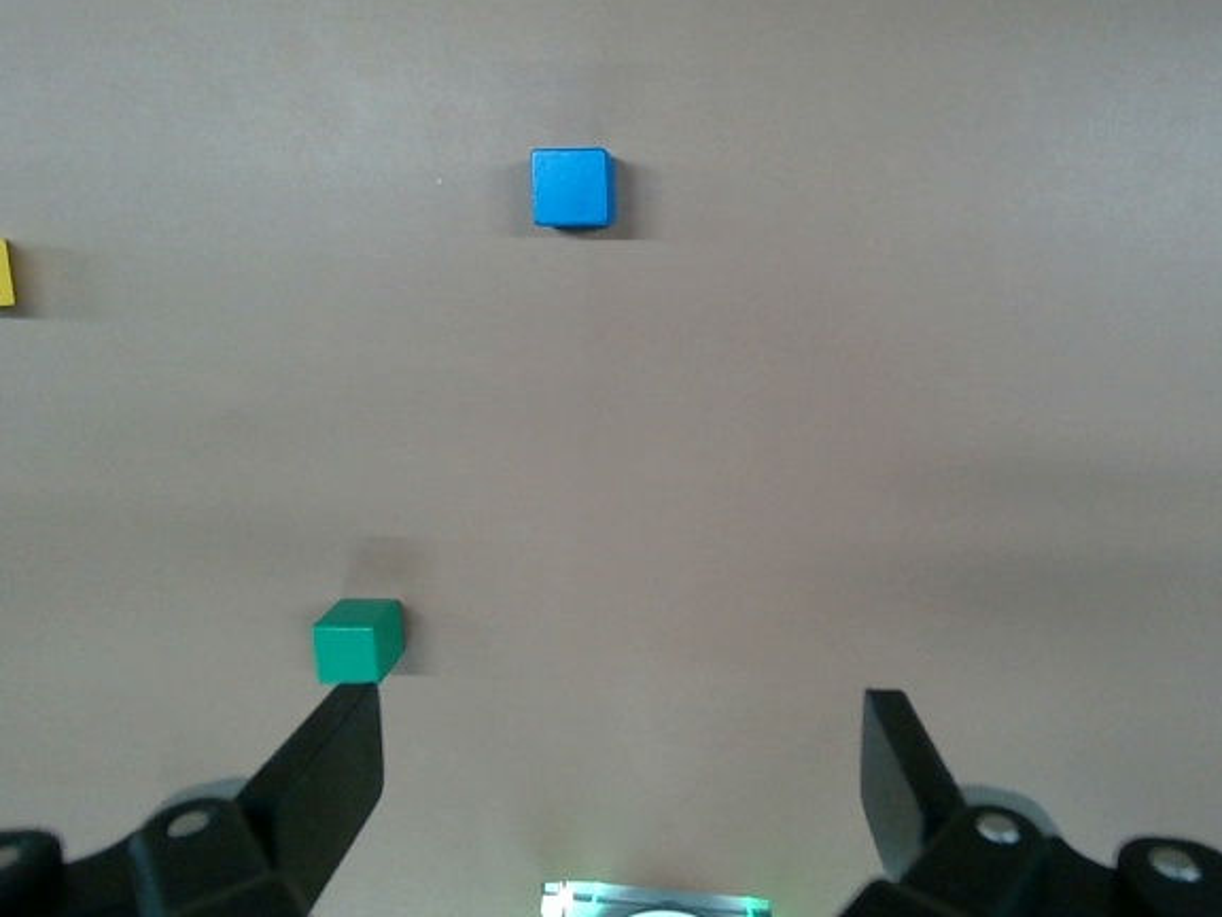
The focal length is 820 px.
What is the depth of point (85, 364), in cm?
63.2
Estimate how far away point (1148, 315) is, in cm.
58.8
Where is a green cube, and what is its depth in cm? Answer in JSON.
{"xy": [357, 642], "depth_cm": 61.6}
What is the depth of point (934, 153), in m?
0.572
